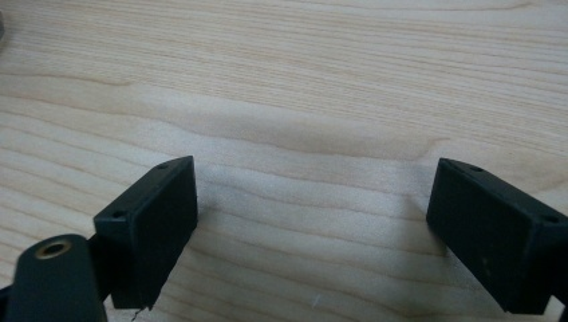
[request] The spot at pixel (520, 55) is it farther from camera than the spot at pixel (559, 167)? (Y/N)
[reply] Y
[request] please estimate depth for the spot at pixel (189, 91)
A rough figure will do. Tell me briefly.
[reply] It's about 127 millimetres away.
[request] In this image, which is closer: the spot at pixel (327, 247) or the spot at pixel (493, 52)? Tell me briefly.
[reply] It's the spot at pixel (327, 247).
[request] Quick check: how far is the spot at pixel (493, 52) from the spot at pixel (318, 97)? A rough figure will do. Tell me briefly.
[reply] It's about 89 millimetres.
[request] Range to the spot at pixel (318, 97)? A rough figure will do. Tell me briefly.
[reply] About 126 millimetres from the camera.
[request] Depth of the spot at pixel (407, 118) from the viewer? A rough figure will do. Tell me briefly.
[reply] The spot at pixel (407, 118) sits about 120 millimetres away.
